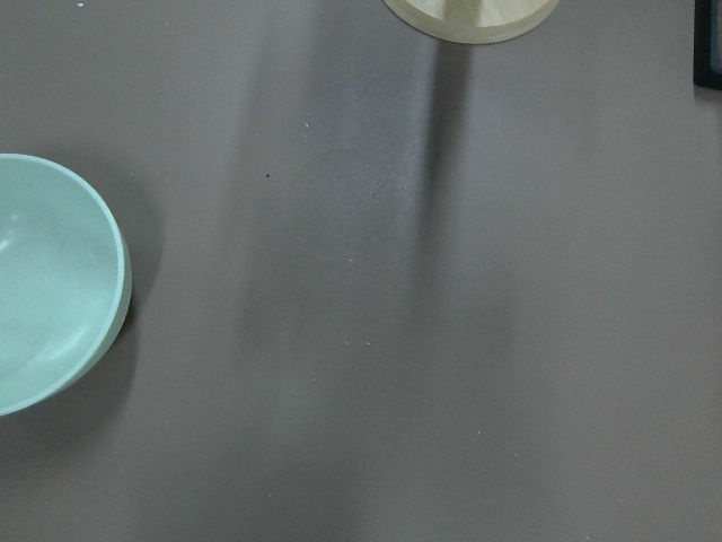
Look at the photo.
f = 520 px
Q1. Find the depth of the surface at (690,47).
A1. approximately 375mm

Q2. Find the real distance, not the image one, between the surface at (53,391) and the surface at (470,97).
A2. approximately 304mm

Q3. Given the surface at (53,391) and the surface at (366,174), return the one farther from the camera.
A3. the surface at (366,174)

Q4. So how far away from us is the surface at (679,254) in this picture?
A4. approximately 339mm

